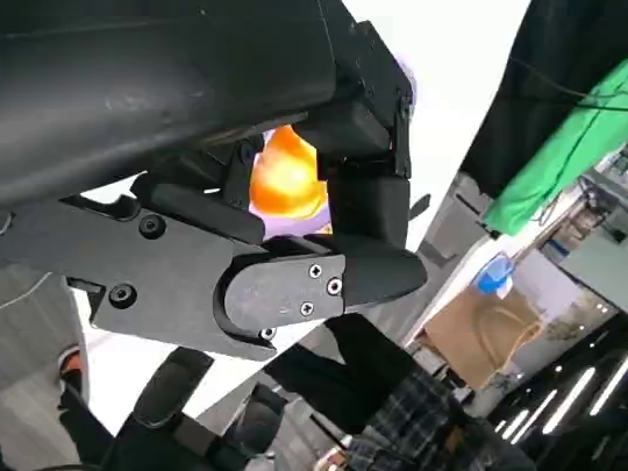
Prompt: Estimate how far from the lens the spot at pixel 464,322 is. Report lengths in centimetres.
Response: It's roughly 132.3 centimetres from the lens.

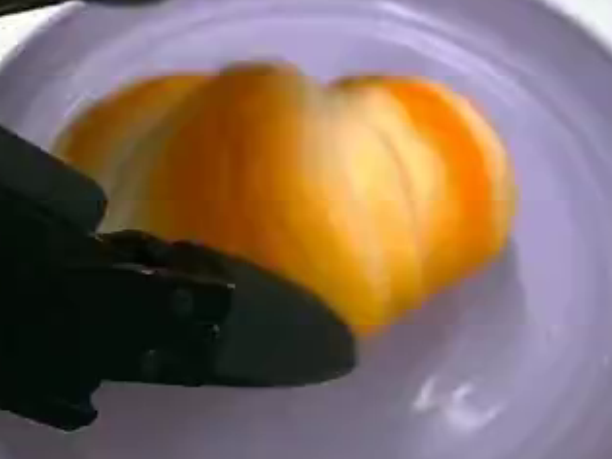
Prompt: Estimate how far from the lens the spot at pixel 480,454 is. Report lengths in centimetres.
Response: It's roughly 17.7 centimetres from the lens.

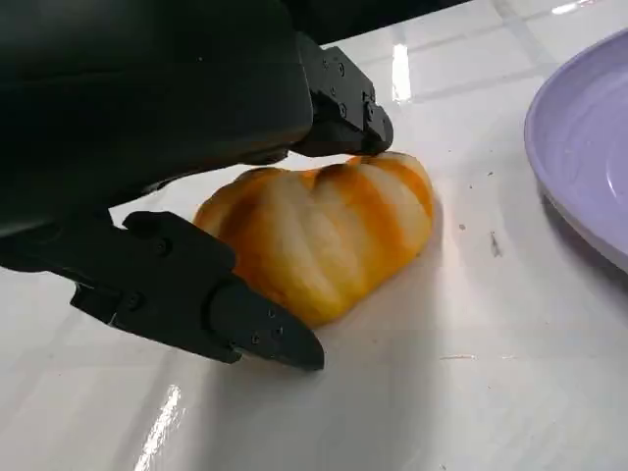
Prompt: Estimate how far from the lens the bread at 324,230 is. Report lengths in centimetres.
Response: It's roughly 13.2 centimetres from the lens.

